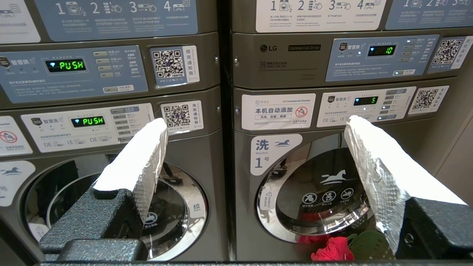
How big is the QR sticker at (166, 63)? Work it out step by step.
Real size: about 6.4 cm
Edge pixels: (154, 65), (183, 62)
Apparent size = sqrt((183 - 154)^2 + (65 - 62)^2) = 29 px
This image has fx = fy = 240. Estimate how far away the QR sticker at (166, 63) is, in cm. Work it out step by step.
Distance = focal length * real size / apparent size = 240 * 6.4 / 29 = 53.0 cm
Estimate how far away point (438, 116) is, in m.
0.759
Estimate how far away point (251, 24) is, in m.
0.514
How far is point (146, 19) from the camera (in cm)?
48.0
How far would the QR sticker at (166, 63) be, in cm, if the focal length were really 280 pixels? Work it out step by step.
Distance = focal length * real size / apparent size = 280 * 6.4 / 29 = 61.8 cm
